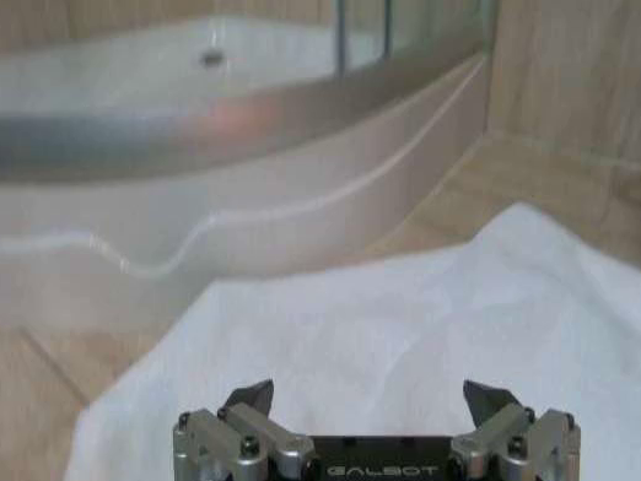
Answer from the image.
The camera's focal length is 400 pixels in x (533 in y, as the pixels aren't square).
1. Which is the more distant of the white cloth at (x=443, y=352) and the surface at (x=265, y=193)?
The surface at (x=265, y=193)
